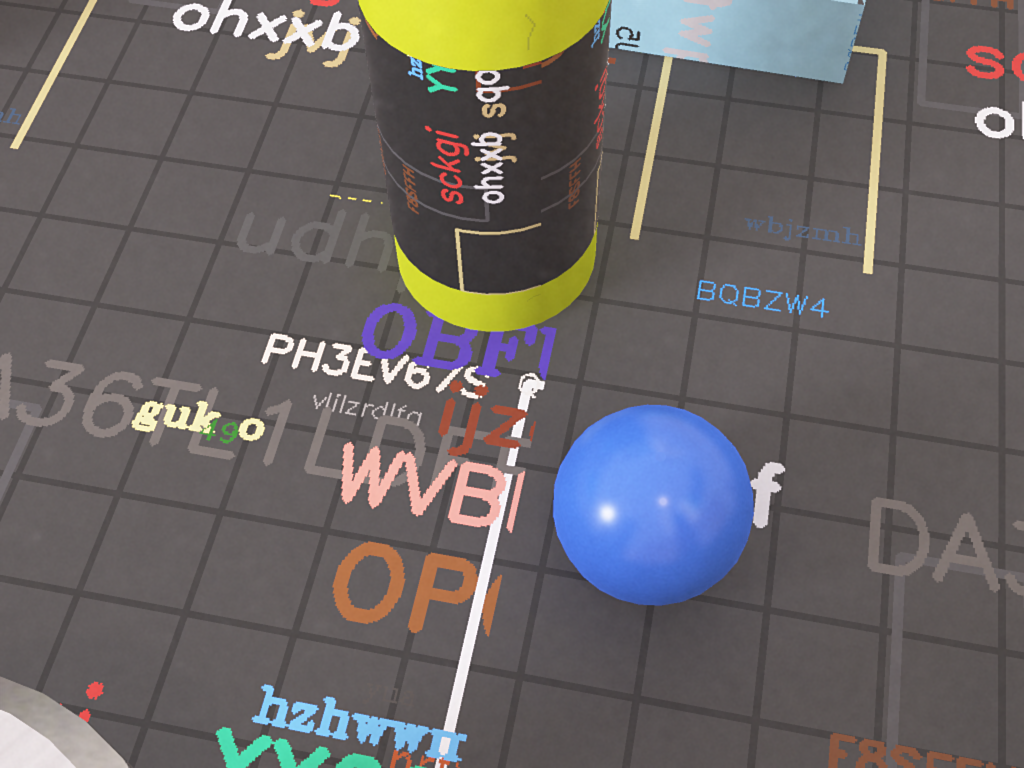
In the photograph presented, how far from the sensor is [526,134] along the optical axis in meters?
0.247

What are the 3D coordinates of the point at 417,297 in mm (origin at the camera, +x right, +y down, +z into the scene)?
(-23, -21, 306)

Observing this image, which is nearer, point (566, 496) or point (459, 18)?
point (459, 18)

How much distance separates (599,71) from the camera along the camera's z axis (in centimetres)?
25.0

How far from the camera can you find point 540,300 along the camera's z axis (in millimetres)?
296

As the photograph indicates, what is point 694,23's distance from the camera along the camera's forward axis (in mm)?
336

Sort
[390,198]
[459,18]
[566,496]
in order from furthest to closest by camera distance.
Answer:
[390,198]
[566,496]
[459,18]

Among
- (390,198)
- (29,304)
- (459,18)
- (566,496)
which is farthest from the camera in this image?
(29,304)

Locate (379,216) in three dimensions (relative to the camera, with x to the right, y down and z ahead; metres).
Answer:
(-0.033, -0.042, 0.321)

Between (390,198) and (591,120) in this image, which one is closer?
(591,120)

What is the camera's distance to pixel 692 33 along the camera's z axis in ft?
1.113

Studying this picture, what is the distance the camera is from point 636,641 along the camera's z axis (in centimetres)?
26.2

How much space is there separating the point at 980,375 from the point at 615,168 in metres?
0.103

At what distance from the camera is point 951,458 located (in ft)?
0.927

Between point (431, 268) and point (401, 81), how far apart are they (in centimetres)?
5.7

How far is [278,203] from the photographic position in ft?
1.064

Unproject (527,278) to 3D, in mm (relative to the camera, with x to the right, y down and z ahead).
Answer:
(3, -24, 286)

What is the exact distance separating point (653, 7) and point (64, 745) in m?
0.253

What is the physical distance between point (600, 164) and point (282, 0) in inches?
5.24

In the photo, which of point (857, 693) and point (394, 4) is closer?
point (394, 4)

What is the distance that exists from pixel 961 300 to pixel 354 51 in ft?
0.570

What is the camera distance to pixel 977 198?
321 mm

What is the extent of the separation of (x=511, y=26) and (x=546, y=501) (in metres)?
0.105
